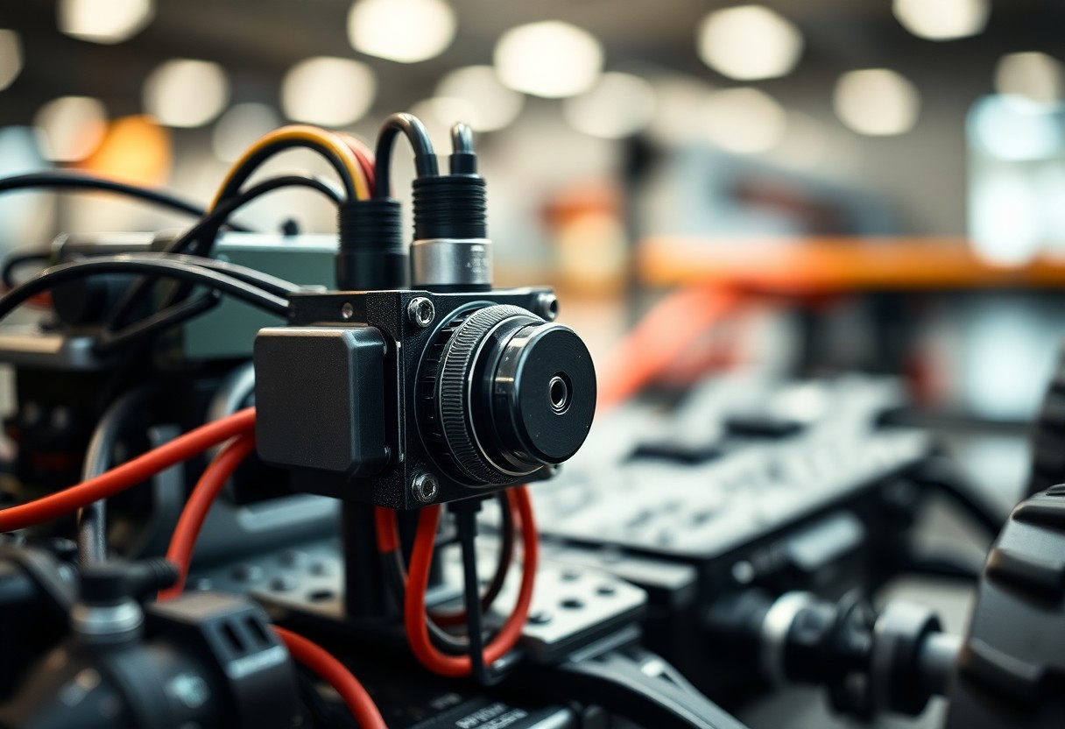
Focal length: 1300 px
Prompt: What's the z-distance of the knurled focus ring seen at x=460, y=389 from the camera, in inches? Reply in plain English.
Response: The depth of the knurled focus ring seen at x=460, y=389 is 9.9 inches.

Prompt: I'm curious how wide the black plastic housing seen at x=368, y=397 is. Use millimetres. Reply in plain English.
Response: The breadth of the black plastic housing seen at x=368, y=397 is about 50 millimetres.

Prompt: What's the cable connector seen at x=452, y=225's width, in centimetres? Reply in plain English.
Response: The cable connector seen at x=452, y=225 is approximately 1.5 centimetres in width.

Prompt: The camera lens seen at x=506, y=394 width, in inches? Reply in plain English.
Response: Width-wise, the camera lens seen at x=506, y=394 comes in at 1.4 inches.

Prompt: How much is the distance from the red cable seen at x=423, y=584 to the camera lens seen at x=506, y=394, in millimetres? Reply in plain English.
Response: Between the red cable seen at x=423, y=584 and the camera lens seen at x=506, y=394, the distance is 48 millimetres.

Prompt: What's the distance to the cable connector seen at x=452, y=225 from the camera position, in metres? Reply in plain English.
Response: The estimated depth of the cable connector seen at x=452, y=225 from the camera is 0.278 metres.

